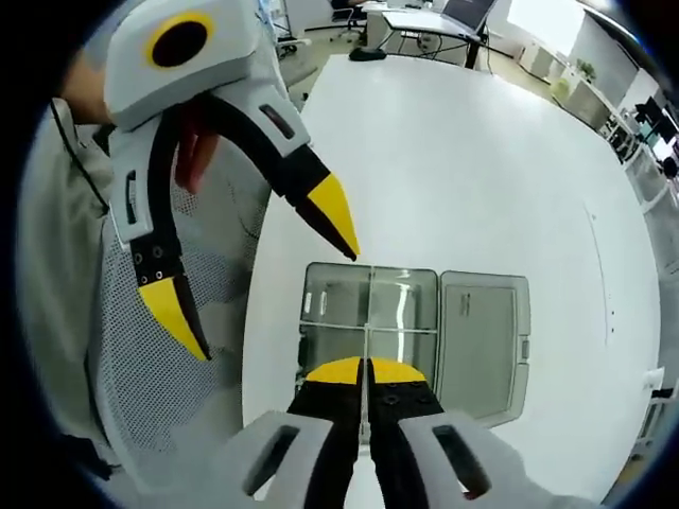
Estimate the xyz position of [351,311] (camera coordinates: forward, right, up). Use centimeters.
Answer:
(22.7, -0.5, -5.4)

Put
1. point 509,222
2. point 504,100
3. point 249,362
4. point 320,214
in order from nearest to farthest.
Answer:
point 320,214 → point 249,362 → point 509,222 → point 504,100

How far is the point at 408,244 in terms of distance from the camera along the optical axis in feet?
0.817

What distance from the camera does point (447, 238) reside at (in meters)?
0.250

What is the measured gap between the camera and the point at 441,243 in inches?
9.75

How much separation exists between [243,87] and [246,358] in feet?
0.822

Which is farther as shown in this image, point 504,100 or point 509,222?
point 504,100

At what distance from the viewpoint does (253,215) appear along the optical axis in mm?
276

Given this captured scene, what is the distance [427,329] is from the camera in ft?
0.675

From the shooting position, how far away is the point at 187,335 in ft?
0.263

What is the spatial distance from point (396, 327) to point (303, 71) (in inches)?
60.11

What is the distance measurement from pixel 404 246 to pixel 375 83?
37.9cm

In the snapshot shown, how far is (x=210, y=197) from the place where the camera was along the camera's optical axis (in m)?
0.221

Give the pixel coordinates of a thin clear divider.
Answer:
(366, 337)

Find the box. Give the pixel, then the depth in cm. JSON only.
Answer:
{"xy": [329, 308], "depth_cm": 22.9}

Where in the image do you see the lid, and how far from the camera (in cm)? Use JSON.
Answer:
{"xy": [483, 329], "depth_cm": 19.7}

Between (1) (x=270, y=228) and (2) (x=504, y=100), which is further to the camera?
(2) (x=504, y=100)

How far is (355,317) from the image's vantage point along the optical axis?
22.5 centimetres

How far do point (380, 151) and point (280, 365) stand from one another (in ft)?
1.001

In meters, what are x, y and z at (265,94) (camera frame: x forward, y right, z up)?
(0.090, -0.049, 0.089)
